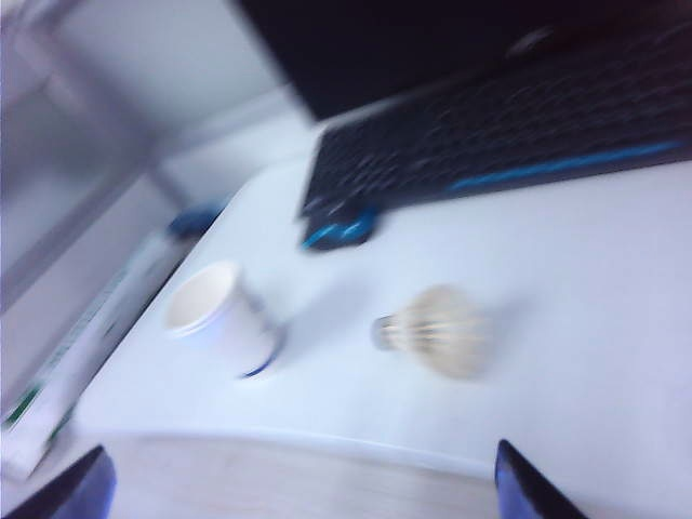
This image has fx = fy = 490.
(1) Given the spot at pixel (x=527, y=410) and the cream feathered badminton at (x=438, y=330), return the one farther from the camera. Answer in a sentence.
Solution: Of the spot at pixel (x=527, y=410) and the cream feathered badminton at (x=438, y=330), the camera is farther from the cream feathered badminton at (x=438, y=330).
(2) Please tell me whether the spot at pixel (x=36, y=442) or the white table at (x=584, y=281) is farther from the camera. Answer in a sentence.
Solution: For the spot at pixel (x=36, y=442) versus the white table at (x=584, y=281), the deeper object is the spot at pixel (x=36, y=442).
(3) I'm wondering how far the cream feathered badminton at (x=438, y=330) is from the white table at (x=584, y=281). Answer in a sentence.
Solution: The distance separating the white table at (x=584, y=281) and the cream feathered badminton at (x=438, y=330) is roughly 10.4 cm.
(4) Tell me how far into the scene the white paper cup at (x=222, y=319) sits, measured from the camera. Answer in a sentence.
Solution: Along the camera's viewing axis, the white paper cup at (x=222, y=319) is 38.1 cm out.
(5) What is the distance between the spot at pixel (x=65, y=244) and the white paper cup at (x=222, y=319), measured point to point? Answer in a sentence.
Solution: The actual distance between the spot at pixel (x=65, y=244) and the white paper cup at (x=222, y=319) is close to 53.8 cm.
(6) The spot at pixel (x=191, y=182) farther than the spot at pixel (x=428, y=377) by? Answer in a sentence.
Solution: The distance from the camera to the spot at pixel (x=191, y=182) exceeds that to the spot at pixel (x=428, y=377) by 57.1 cm.
(7) In this picture, how far from the camera is the spot at pixel (x=641, y=211)? Answer in a sentence.
Solution: The distance from the camera to the spot at pixel (x=641, y=211) comes out to 35.5 cm.
(8) Tell me which of the spot at pixel (x=65, y=244) and the spot at pixel (x=296, y=483) sits nearer to the lens. Answer in a sentence.
Solution: Checking the spot at pixel (x=65, y=244) against the spot at pixel (x=296, y=483), the one with less depth is the spot at pixel (x=296, y=483).
